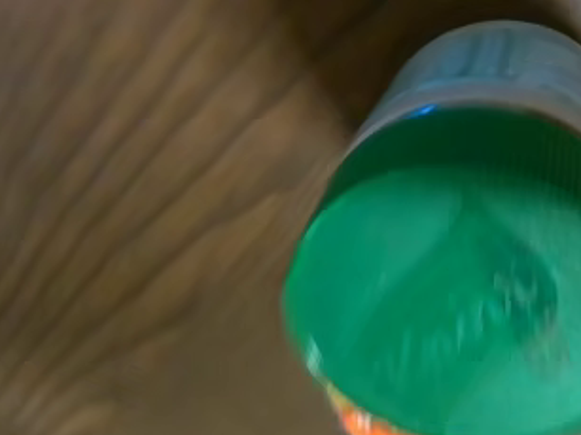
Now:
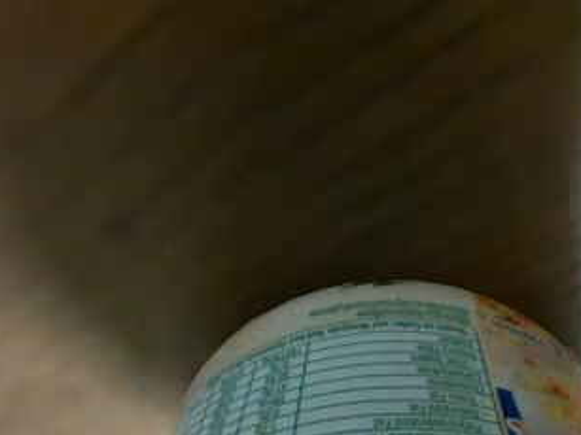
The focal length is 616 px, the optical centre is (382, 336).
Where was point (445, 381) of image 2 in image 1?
out of view
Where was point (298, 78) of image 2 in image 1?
out of view
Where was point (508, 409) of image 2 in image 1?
moved
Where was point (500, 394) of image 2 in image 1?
moved
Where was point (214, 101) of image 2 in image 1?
out of view
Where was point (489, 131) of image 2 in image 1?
out of view
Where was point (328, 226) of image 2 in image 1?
out of view
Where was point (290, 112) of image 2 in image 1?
out of view
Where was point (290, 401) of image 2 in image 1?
out of view
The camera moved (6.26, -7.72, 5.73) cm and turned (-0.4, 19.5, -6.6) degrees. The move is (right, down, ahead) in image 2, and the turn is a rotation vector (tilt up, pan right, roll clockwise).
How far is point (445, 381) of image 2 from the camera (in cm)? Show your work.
In image 1: out of view, so can't triangulate
Depth ≈ 7.0 cm
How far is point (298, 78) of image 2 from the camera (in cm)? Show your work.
In image 1: out of view, so can't triangulate
Depth ≈ 7.2 cm
